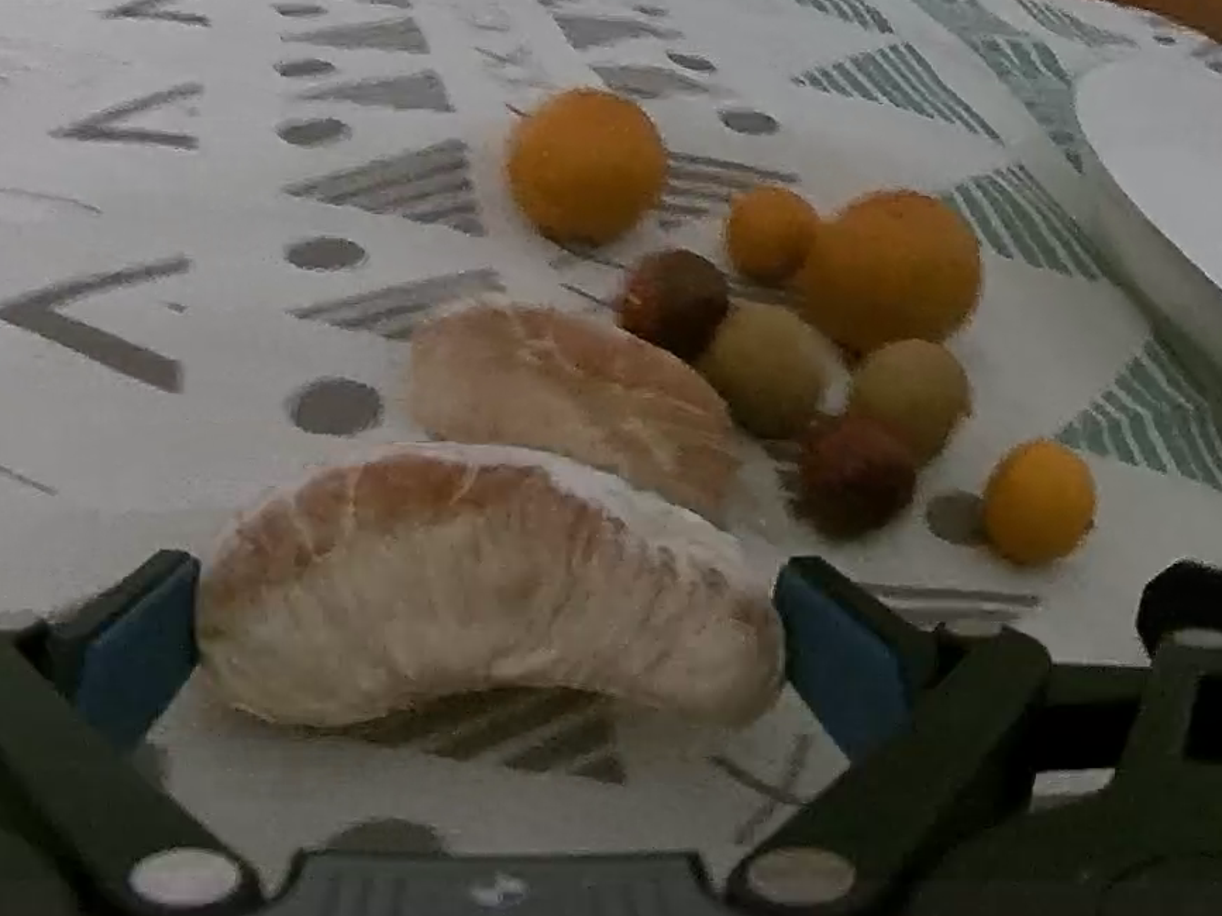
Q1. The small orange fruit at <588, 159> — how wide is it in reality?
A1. 1.5 inches.

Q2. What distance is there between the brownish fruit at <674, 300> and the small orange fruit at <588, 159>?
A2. 1.8 inches.

